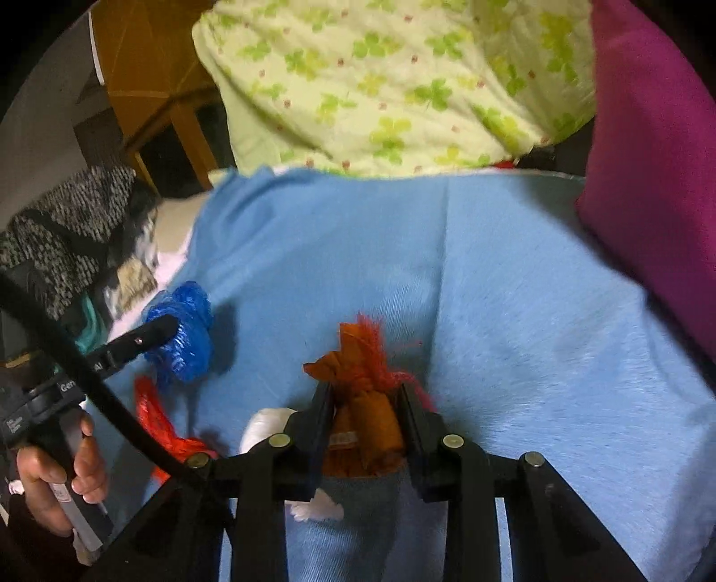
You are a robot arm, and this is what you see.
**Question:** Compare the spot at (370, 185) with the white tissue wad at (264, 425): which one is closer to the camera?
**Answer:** white tissue wad at (264, 425)

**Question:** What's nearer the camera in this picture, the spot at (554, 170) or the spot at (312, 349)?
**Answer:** spot at (312, 349)

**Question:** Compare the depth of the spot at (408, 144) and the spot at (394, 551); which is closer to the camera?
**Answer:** spot at (394, 551)

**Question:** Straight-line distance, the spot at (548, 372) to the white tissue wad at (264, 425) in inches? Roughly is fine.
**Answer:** 7

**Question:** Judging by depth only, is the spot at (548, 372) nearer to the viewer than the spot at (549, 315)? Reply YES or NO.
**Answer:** YES

